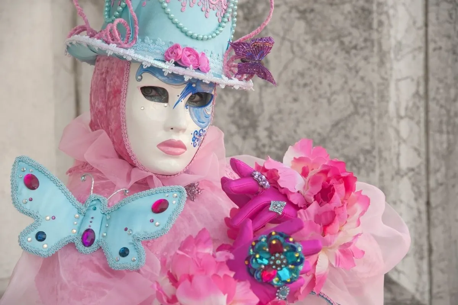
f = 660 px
Checking: how far is the pink satin glove at (255, 198) from the purple glitter butterfly ornament at (254, 57), in centimetres? Answer: 26.2
Quick one: depth of the hat brim at (102, 48), in centimetres? Answer: 113.9
distance from camera to the purple glitter butterfly ornament at (254, 57), in centimetres? Answer: 118.9
Estimate the distance that separates the pink ruffled collar at (129, 174) and the point at (371, 225). Give it in centimetres. Answer: 46.5
